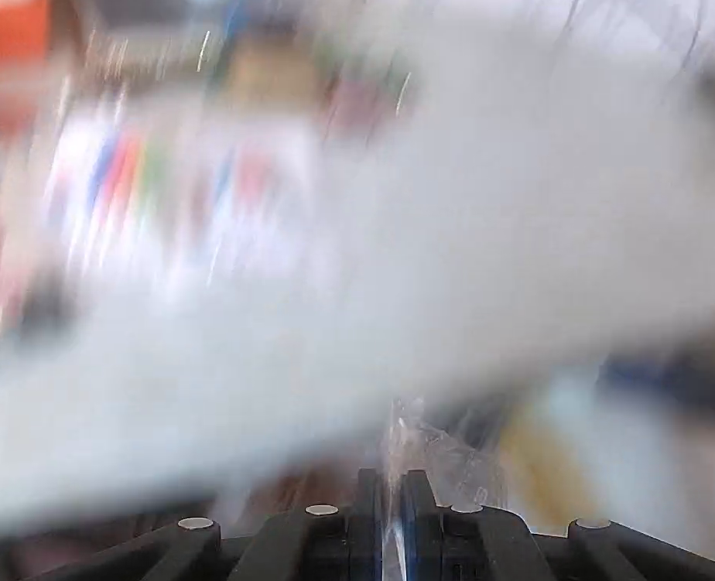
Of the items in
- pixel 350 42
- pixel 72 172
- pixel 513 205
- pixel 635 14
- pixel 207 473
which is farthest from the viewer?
pixel 635 14

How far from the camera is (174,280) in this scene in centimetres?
21.3

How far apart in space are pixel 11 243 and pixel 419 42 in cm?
36.8

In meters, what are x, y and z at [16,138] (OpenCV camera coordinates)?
(-0.167, -0.078, 0.242)

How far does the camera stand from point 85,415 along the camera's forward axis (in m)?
0.167

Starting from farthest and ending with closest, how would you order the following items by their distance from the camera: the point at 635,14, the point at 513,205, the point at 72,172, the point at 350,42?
the point at 635,14 → the point at 350,42 → the point at 513,205 → the point at 72,172

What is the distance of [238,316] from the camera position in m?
0.211

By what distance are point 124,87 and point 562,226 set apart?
259 mm

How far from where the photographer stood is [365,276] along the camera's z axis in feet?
0.802

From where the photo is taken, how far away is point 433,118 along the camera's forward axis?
36.4 cm

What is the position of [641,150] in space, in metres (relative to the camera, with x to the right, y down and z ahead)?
(0.249, -0.129, 0.459)

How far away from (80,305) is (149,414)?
0.170ft

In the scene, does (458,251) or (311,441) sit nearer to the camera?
(311,441)

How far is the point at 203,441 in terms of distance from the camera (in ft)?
0.582

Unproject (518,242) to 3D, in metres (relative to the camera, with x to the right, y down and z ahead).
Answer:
(0.085, -0.026, 0.297)

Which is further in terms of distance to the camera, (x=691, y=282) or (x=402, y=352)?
(x=691, y=282)

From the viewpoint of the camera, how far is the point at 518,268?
28.1cm

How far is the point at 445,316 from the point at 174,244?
4.55 inches

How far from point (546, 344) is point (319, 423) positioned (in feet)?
0.372

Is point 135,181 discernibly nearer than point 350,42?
Yes

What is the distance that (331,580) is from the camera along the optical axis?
3.59 inches

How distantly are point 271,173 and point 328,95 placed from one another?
2.79 inches

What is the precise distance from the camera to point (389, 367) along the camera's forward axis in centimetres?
21.5
